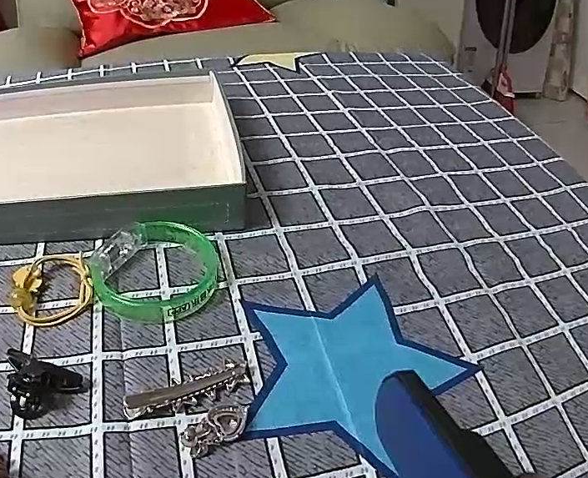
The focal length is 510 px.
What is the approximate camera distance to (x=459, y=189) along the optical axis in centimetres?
40.0

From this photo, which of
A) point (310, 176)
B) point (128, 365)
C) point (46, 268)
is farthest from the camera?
point (310, 176)

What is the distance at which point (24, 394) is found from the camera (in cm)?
20.6

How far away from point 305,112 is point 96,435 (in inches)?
14.47

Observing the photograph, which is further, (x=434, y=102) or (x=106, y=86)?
(x=434, y=102)

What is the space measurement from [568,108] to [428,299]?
2301 millimetres

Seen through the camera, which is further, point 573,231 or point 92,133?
point 92,133

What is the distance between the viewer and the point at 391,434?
105 mm

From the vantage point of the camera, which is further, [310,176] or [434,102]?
[434,102]

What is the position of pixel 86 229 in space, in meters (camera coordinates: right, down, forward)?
(-0.132, -0.006, 0.309)

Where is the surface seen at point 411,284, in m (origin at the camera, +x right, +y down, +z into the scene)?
(0.073, 0.028, 0.311)

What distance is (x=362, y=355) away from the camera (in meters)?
0.27

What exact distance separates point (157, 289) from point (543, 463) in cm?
23.4

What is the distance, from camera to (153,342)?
25.6 cm

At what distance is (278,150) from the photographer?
42.7 cm

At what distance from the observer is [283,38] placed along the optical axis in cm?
93.1

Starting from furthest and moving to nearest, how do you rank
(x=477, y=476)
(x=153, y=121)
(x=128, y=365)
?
(x=153, y=121) > (x=128, y=365) > (x=477, y=476)

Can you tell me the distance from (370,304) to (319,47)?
72.9 centimetres

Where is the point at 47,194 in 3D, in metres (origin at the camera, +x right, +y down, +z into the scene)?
(-0.181, -0.033, 0.346)

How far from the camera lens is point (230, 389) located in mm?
238

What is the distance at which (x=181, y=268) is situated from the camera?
0.30m

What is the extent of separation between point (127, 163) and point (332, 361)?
23.3 centimetres

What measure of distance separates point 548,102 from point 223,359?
238.3 cm
